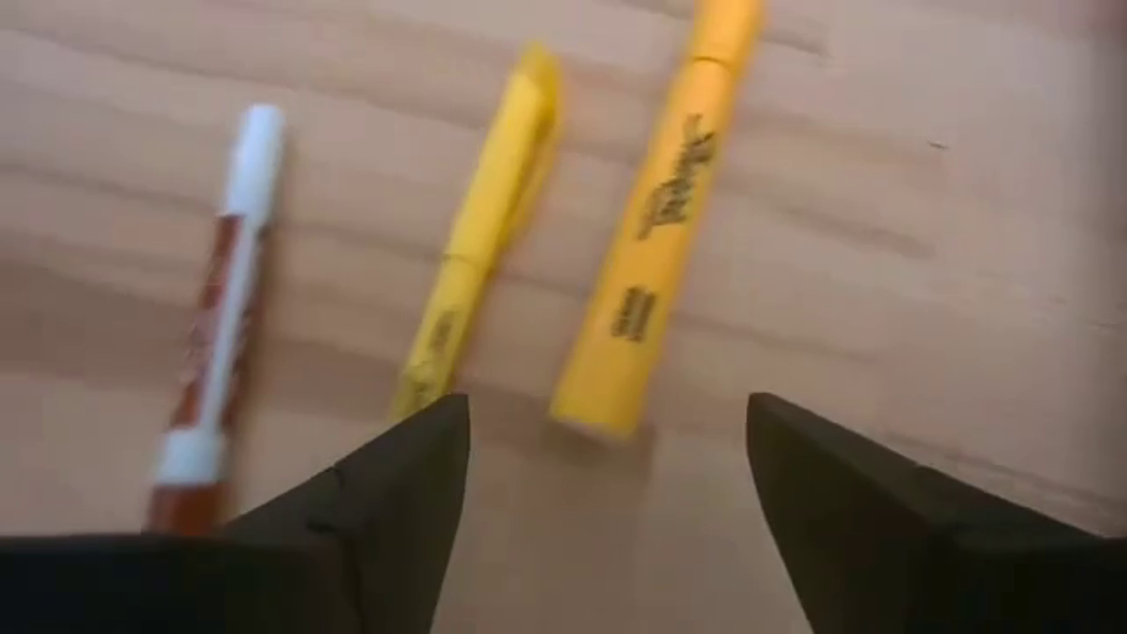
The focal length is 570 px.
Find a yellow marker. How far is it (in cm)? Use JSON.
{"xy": [601, 388], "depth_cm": 12.2}
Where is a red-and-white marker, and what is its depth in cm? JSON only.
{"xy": [185, 501], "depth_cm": 12.0}
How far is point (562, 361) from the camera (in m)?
0.137
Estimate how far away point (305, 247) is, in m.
0.143
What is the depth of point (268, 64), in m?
0.157
